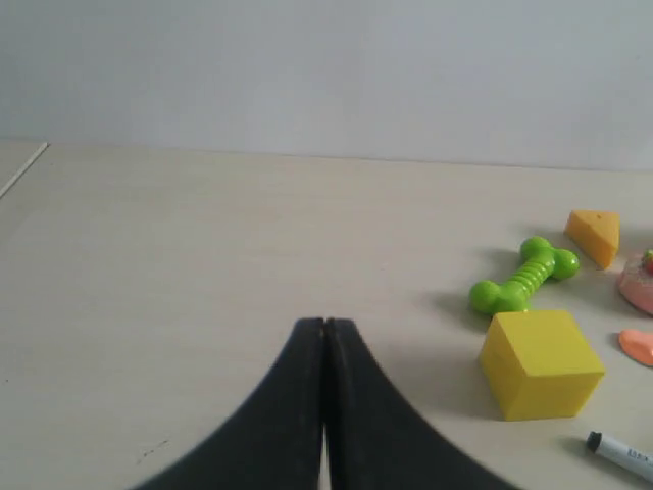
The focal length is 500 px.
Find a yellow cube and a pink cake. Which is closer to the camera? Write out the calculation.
Yellow cube: pixel (543, 370), depth ~ 36.6 cm
Pink cake: pixel (636, 280), depth ~ 49.4 cm
Depths: 36.6 < 49.4
Closer: yellow cube
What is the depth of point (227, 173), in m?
0.670
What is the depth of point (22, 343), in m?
0.439
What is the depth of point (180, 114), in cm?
67.9
